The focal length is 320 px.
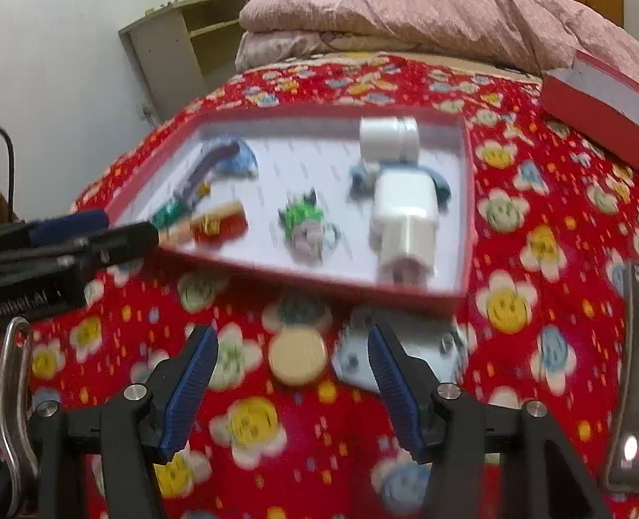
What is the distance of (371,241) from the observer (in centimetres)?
20.6

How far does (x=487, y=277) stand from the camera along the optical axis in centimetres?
18.0

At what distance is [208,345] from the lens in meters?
0.107

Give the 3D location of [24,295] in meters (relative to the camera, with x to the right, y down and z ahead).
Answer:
(-0.101, 0.014, 0.073)

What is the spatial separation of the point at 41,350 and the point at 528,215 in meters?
0.417

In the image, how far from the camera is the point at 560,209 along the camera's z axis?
0.193 meters

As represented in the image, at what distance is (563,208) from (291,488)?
0.262 metres

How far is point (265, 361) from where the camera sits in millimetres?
172

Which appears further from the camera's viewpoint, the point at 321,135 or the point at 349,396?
the point at 321,135

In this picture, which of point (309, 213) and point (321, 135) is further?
point (321, 135)

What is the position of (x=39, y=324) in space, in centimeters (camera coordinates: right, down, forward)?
(-26.4, 6.6, 21.1)

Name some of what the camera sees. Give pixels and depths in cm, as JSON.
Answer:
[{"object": "round beige disc", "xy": [297, 358], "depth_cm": 16.0}]

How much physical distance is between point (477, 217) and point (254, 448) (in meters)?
0.205

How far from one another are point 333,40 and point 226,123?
0.519 m

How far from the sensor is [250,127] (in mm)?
307

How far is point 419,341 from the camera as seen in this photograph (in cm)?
16.0

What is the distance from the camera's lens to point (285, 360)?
0.160 metres

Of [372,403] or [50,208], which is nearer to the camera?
[372,403]
